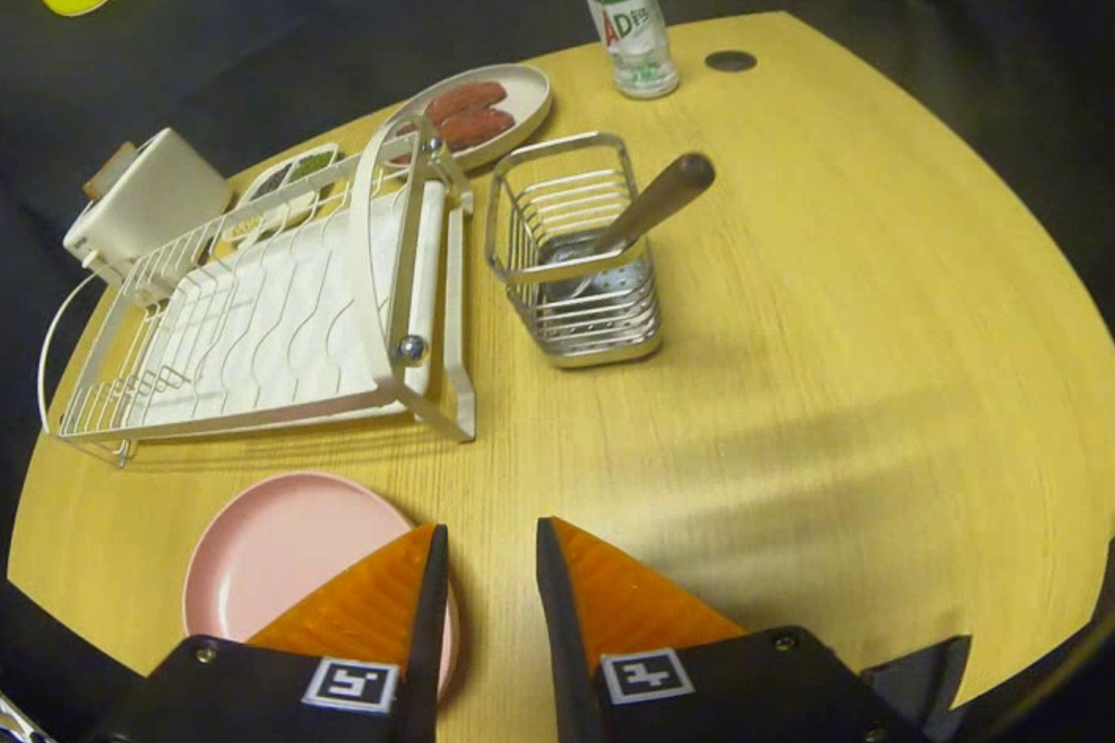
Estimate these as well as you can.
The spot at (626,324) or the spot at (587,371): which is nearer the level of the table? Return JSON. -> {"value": "spot at (587,371)"}
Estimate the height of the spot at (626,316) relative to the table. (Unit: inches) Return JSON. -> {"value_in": 1.2}
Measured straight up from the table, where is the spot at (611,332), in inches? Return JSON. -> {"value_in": 1.0}
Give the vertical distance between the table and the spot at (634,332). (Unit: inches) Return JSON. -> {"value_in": 0.8}
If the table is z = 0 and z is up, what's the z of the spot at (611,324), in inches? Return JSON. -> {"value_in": 1.0}
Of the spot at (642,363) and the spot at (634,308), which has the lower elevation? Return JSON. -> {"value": "spot at (642,363)"}
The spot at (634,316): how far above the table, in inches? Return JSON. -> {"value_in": 1.1}
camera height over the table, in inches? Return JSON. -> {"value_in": 9.7}
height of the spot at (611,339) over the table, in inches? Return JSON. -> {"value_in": 0.8}
